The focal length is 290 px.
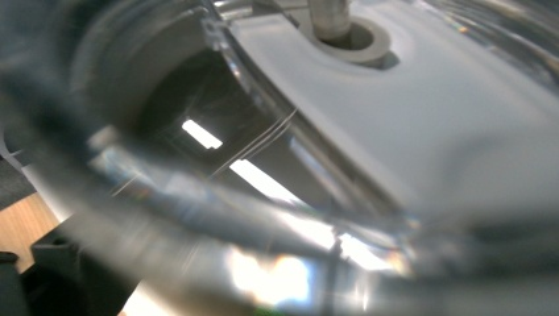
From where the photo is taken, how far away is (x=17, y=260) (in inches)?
15.05

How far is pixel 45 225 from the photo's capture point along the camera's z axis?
1.367 ft
